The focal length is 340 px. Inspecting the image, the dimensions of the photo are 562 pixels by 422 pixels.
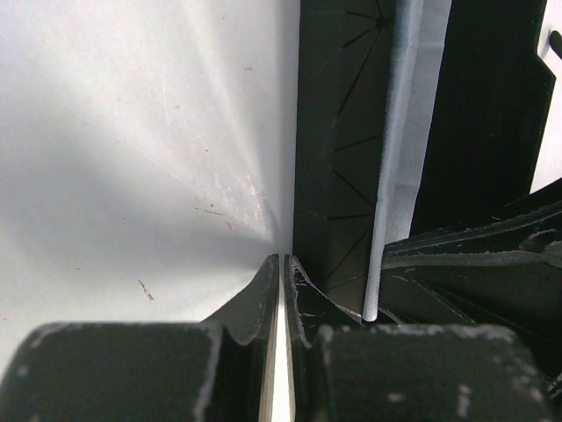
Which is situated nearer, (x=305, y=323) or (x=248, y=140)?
(x=305, y=323)

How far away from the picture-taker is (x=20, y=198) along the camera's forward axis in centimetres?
10.2

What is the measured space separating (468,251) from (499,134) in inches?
3.03

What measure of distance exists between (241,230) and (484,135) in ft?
0.39

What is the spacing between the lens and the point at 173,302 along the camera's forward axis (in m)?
0.14

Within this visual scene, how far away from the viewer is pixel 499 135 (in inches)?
6.11

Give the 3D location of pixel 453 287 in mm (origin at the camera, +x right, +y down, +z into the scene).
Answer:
(59, 26, 119)

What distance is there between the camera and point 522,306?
4.05 inches

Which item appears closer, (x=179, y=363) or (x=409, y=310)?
(x=179, y=363)

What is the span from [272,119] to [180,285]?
2.92 inches

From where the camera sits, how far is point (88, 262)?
4.59 inches

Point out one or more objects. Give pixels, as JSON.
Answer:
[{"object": "cloth", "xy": [397, 158]}]

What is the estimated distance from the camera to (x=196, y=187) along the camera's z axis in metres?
0.13

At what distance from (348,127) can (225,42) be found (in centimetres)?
5.1

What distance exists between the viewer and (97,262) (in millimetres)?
118

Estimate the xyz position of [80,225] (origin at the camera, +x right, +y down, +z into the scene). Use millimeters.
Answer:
(-67, 4, 112)

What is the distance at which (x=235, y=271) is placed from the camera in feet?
0.47
